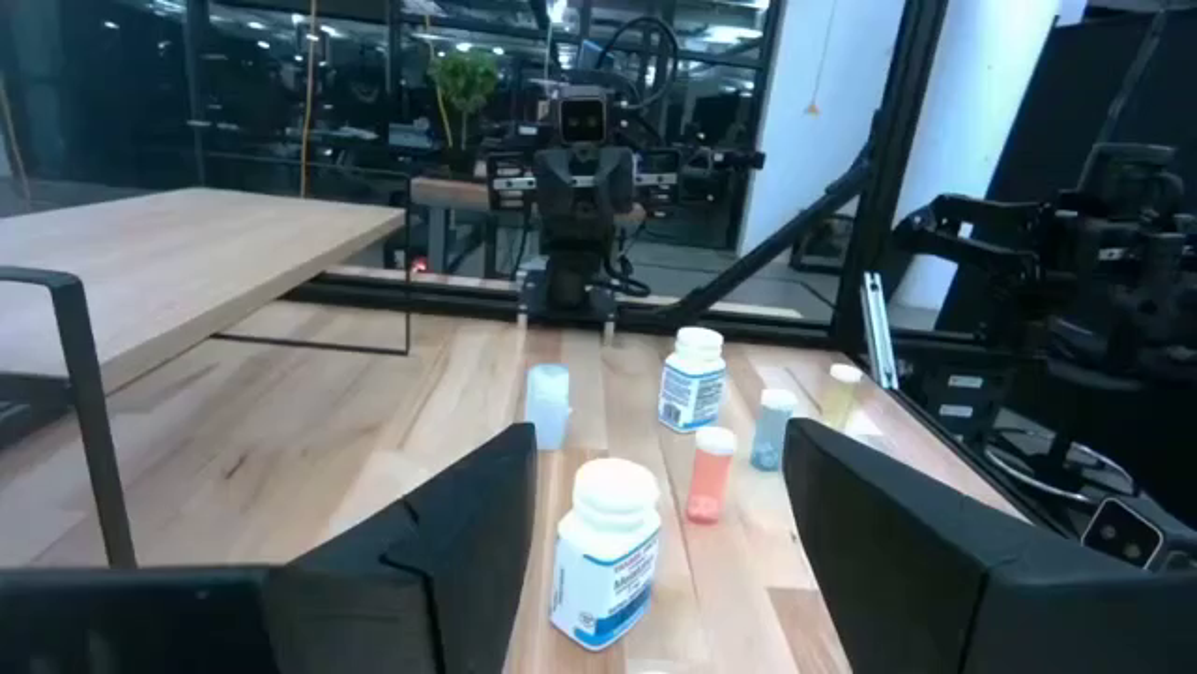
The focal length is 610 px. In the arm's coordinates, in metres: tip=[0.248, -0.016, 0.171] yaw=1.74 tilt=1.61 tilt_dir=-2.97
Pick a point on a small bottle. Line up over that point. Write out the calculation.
Small bottle: at (717, 439)
Going straight down, the gripper lands: below the picture
Error right in the picture ≈ 0.077 m
Error up in the picture ≈ 0.254 m
Picture right, in the arm's axes = (cos(yaw), sin(yaw)) = (cos(1.74), sin(1.74)) = (-0.168, 0.986)
Picture up, in the arm's axes = (-sin(yaw), cos(yaw)) = (-0.986, -0.168)
Move = error right × picture right + error up × picture up = 0.077 × (-0.168, 0.986) + 0.254 × (-0.986, -0.168) = (-0.263, 0.033) m
New position = tip + move = (0.248, -0.016) + (-0.263, 0.033) = (-0.015, 0.017) m
Distance to move = √((-0.263)² + 0.033²) = 0.265 m
Lined up before moving (within 0.02 m)? 0.265 ≥ 0.02, so no
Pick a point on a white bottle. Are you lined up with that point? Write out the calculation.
White bottle: at (605, 568)
Going straight down, the gripper lands: below the picture
Error right in the picture ≈ 0.006 m
Error up in the picture ≈ 0.136 m
Picture right, in the arm's axes = (cos(yaw), sin(yaw)) = (cos(1.74), sin(1.74)) = (-0.168, 0.986)
Picture up, in the arm's axes = (-sin(yaw), cos(yaw)) = (-0.986, -0.168)
Move = error right × picture right + error up × picture up = 0.006 × (-0.168, 0.986) + 0.136 × (-0.986, -0.168) = (-0.135, -0.017) m
New position = tip + move = (0.248, -0.016) + (-0.135, -0.017) = (0.113, -0.033) m
Distance to move = √((-0.135)² + (-0.017)²) = 0.136 m
Lined up (within 0.02 m)? 0.136 ≥ 0.02, so no
